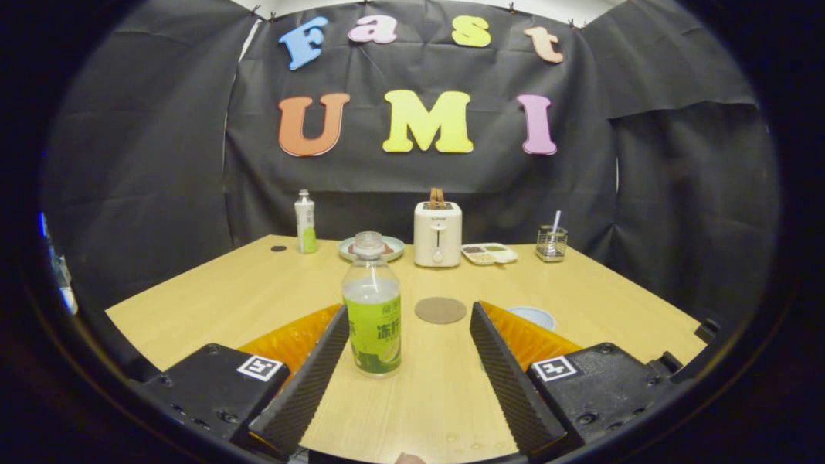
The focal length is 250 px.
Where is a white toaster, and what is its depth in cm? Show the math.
Pixel: (437, 233)
Opposite edges: (414, 234), (461, 234)
Apparent size = 461 - 414 = 47 px
Actual size ≈ 12.1 cm
Distance from the camera = focal length * actual size / apparent size = 250 * 12.1 / 47 = 64.4 cm
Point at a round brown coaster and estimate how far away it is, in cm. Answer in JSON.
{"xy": [439, 308], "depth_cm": 41.3}
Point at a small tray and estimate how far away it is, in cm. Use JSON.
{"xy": [489, 254], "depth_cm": 69.1}
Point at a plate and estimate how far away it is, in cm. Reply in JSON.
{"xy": [396, 251], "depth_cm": 69.1}
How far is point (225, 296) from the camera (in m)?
0.356
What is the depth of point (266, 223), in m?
0.923
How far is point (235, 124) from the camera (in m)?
0.815
